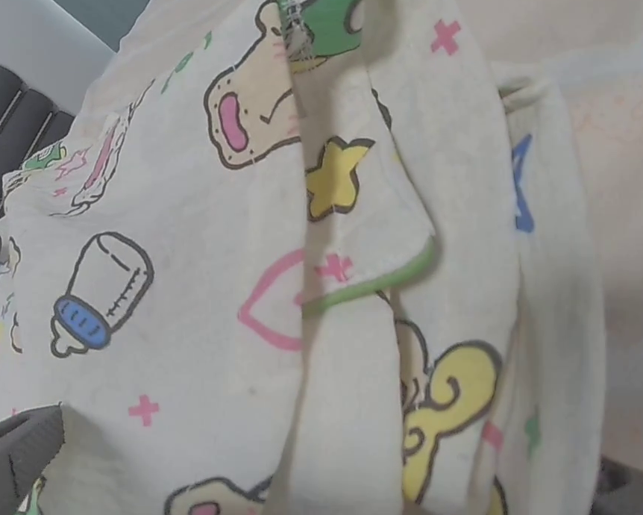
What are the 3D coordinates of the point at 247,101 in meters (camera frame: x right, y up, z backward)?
(-0.021, 0.046, -0.106)

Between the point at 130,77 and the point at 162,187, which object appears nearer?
the point at 162,187

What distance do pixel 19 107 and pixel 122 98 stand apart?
63.87 inches

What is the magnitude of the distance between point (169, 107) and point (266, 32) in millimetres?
45

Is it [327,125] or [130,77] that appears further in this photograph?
[130,77]

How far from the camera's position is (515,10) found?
0.374ft

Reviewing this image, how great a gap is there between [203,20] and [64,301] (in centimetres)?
25.4

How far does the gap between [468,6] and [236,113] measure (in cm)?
9.7

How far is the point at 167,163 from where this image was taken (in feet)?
0.39

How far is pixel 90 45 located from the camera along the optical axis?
156.7cm

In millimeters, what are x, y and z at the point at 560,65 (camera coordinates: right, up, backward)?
(72, 53, -99)

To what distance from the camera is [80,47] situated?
4.988 feet

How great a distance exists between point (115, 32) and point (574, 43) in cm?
217.3

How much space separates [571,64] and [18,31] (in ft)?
6.79

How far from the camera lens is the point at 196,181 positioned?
4.43 inches

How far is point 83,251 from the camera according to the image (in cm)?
11.6

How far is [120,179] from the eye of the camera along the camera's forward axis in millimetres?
132

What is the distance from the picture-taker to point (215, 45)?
0.352ft

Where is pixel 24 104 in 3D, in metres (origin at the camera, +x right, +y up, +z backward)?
(-1.318, 0.684, -1.324)

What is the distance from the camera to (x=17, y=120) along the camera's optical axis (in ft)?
4.27
